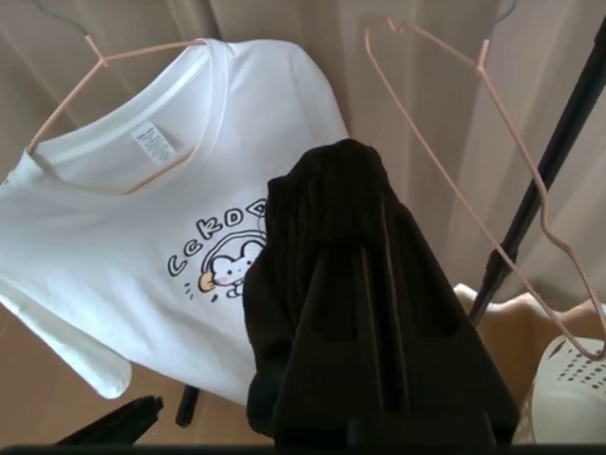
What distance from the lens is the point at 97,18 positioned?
0.633 metres

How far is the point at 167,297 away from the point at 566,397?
1.114 m

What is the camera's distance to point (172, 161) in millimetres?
480

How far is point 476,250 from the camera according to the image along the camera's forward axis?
107.5 centimetres

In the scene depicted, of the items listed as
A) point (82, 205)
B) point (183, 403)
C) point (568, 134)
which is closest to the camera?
point (568, 134)

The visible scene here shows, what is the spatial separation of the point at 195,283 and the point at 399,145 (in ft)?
1.514

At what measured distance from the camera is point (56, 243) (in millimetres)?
439

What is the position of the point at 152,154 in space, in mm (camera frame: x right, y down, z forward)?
(-162, -79, 459)

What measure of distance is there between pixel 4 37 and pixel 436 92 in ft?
2.315

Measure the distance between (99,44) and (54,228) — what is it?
38.2 centimetres

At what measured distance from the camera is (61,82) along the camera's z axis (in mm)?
765

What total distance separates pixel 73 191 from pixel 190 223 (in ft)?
0.522

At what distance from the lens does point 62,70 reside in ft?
2.439

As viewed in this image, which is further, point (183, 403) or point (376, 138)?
point (183, 403)

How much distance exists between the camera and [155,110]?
1.446ft

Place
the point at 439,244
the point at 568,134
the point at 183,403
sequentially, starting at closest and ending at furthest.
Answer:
1. the point at 568,134
2. the point at 439,244
3. the point at 183,403

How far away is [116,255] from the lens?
1.635ft

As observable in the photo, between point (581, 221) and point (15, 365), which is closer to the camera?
point (581, 221)

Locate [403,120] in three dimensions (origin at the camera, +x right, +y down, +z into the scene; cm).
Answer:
(18.8, -19.9, 75.5)

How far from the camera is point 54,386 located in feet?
4.525

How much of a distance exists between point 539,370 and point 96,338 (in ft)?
3.063

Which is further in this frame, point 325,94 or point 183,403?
point 183,403

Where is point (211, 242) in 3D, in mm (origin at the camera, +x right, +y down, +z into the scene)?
(-131, 21, 610)
